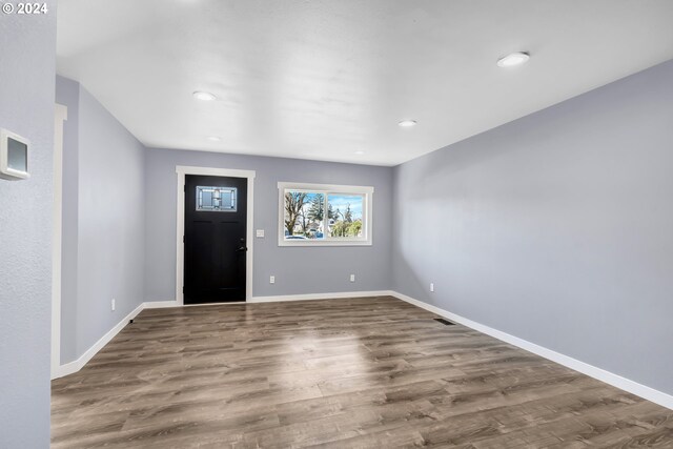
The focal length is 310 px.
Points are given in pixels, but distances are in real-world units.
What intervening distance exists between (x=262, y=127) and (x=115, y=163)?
5.50 ft

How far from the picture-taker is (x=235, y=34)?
6.36 ft

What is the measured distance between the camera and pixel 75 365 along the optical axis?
2635mm

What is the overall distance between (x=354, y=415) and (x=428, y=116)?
286 centimetres

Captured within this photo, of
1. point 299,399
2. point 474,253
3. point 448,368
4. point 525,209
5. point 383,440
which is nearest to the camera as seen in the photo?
point 383,440

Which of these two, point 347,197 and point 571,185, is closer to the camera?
point 571,185

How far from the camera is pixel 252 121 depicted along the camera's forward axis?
11.5 feet

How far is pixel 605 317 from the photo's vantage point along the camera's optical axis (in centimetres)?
260

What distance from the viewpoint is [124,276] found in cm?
380

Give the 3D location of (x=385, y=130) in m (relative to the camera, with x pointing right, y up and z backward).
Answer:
(0.60, 1.15, -3.80)

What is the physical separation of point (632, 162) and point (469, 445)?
2449 millimetres

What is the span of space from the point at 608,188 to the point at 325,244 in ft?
12.8

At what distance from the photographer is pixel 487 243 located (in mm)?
3787

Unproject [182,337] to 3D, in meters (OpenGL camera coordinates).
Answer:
(-1.74, -1.27, -3.50)

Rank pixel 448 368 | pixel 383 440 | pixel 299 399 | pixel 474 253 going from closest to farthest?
pixel 383 440 < pixel 299 399 < pixel 448 368 < pixel 474 253

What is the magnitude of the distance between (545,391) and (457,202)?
2462 mm

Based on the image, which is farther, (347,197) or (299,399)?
(347,197)

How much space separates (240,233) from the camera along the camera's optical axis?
5.09 metres

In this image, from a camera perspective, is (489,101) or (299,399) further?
(489,101)

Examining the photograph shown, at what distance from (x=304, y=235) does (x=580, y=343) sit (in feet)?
13.0

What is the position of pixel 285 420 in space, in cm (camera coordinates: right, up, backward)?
(-33, -127, -202)

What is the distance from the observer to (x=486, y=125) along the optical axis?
362 cm

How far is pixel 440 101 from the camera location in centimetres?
293
